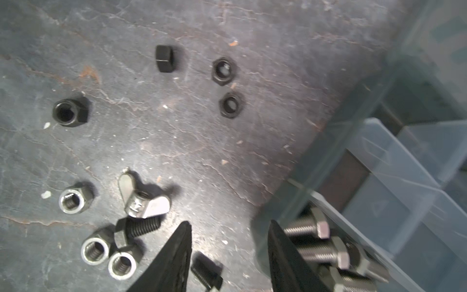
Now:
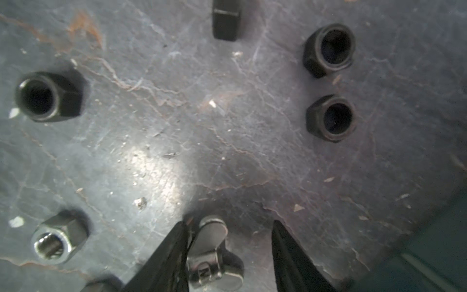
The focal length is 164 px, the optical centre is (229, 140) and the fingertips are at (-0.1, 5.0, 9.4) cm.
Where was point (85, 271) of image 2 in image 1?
[92, 223]
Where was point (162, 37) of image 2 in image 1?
[133, 74]
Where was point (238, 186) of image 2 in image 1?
[186, 152]
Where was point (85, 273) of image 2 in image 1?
[92, 224]
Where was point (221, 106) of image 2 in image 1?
[170, 107]
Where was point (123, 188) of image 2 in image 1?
[115, 163]
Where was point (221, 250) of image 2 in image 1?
[180, 195]
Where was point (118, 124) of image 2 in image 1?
[110, 124]
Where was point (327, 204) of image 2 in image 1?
[241, 157]
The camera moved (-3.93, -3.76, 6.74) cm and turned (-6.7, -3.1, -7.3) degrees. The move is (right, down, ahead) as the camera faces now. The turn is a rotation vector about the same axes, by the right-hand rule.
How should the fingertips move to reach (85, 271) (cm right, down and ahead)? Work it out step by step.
Same point in image 1: (92, 223)
Lens distortion: small
Corrected for the turn = (92, 223) rotated by (6.7, 3.1, 7.3) degrees = (104, 182)
Shift in y = 182 - 271 = -89 px
Pixels from centre = 182 - 140 = 42 px
Depth = (focal length * move down - pixels from centre * move ahead) / shift = (164 * (-3.76) - 42 * 6.74) / (-89) = (-616.64 - 283.08) / (-89) = -899.72 / (-89) = 10.1 cm
Right of the camera: about -8.9 cm
Down from the camera: about 7.6 cm
From the fingertips = (right, down, depth) - fingertips = (-8.9, 7.6, 10.1) - (-0.1, 5.0, 9.4) = (-8.8, 2.6, 0.7) cm
If I closed now, would that point be between the fingertips? no
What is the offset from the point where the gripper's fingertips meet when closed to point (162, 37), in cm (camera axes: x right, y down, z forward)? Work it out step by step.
Same point in image 1: (133, 74)
Lens distortion: small, but non-square pixels can throw off triangulation
Depth by eye: about 8.6 cm
Right of the camera: about -3.5 cm
Down from the camera: about -5.0 cm
From the fingertips = (right, down, depth) - fingertips = (-3.5, -5.0, 8.6) - (-0.1, 5.0, 9.4) = (-3.4, -10.0, -0.8) cm
If I closed now, would that point be between the fingertips? no
